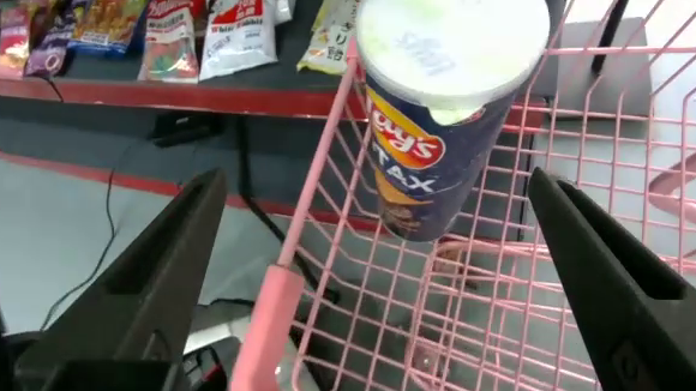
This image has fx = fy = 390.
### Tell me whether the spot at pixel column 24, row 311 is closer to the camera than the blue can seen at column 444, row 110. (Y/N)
N.

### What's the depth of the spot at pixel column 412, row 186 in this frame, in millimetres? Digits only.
210

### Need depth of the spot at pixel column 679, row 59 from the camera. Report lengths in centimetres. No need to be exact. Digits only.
98

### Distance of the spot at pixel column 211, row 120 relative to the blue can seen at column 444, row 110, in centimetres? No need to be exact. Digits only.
103

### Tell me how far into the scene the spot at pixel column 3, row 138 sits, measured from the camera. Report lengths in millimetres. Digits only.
1412

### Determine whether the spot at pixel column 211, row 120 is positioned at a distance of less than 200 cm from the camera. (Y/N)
Y.

